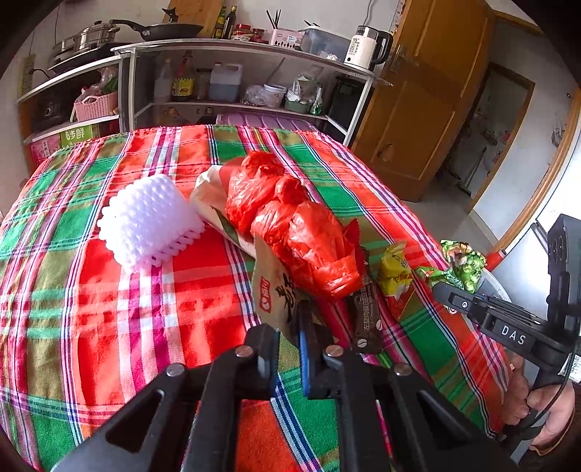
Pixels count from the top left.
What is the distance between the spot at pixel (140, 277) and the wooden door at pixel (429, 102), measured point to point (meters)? 1.507
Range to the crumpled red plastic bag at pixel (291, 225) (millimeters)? 121
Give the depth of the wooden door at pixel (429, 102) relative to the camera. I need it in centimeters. 90.7
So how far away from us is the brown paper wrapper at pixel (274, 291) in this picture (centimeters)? 10.6
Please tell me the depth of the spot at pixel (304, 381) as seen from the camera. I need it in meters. 0.069
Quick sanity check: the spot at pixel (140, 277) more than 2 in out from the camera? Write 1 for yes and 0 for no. 1
